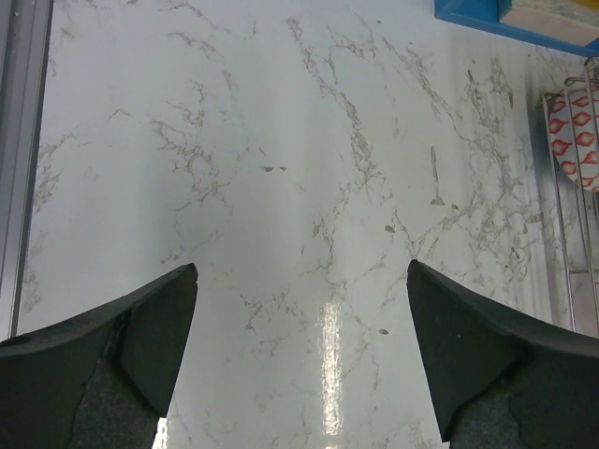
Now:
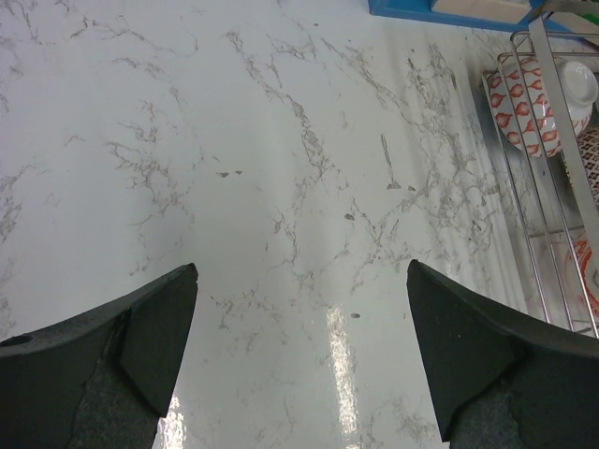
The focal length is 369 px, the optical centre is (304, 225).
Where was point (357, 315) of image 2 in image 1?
[385, 332]
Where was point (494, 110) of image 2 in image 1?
[552, 136]
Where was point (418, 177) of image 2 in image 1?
[463, 195]
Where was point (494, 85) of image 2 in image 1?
[555, 110]
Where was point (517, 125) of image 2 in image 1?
[575, 155]
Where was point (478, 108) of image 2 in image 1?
[532, 131]
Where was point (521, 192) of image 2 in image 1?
[565, 224]
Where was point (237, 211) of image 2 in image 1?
[277, 209]
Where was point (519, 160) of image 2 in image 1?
[567, 190]
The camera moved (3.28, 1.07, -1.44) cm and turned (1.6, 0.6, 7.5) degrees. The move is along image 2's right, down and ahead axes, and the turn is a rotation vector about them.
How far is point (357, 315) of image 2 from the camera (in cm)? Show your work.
In image 1: (385, 332)
Lens distortion: small
With the camera's turn undone = (385, 332) rotated by (-1.6, -0.6, -7.5) degrees = (396, 332)
Parallax in x = 396 − 357 = 39 px
Pixels from centre = 396 − 304 = 92 px
Depth = (focal length × move right − pixels from centre × move ahead) / parallax = (369 × 3.28 − 92 × (-1.44)) / 39 = (1210.32 − (-132.48)) / 39 = 1342.8 / 39 = 34.4 cm
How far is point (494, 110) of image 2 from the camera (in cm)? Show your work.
In image 1: (552, 136)
Lens distortion: small
With the camera's turn undone = (552, 136) rotated by (-1.6, -0.6, -7.5) degrees = (532, 117)
Parallax in x = 532 − 494 = 38 px
Pixels from centre = 532 − 304 = 228 px
Depth = (focal length × move right − pixels from centre × move ahead) / parallax = (369 × 3.28 − 228 × (-1.44)) / 38 = (1210.32 − (-328.32)) / 38 = 1538.64 / 38 = 40.5 cm
